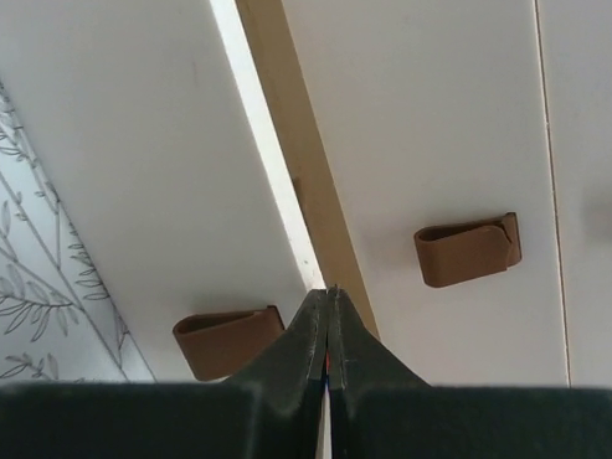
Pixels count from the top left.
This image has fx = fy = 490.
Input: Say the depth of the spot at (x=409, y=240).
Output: 0.184 meters
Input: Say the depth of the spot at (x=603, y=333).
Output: 0.183 meters
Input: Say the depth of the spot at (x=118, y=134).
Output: 0.147 meters
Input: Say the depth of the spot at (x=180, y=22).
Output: 0.127 meters
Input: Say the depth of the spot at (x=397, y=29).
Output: 0.152 meters
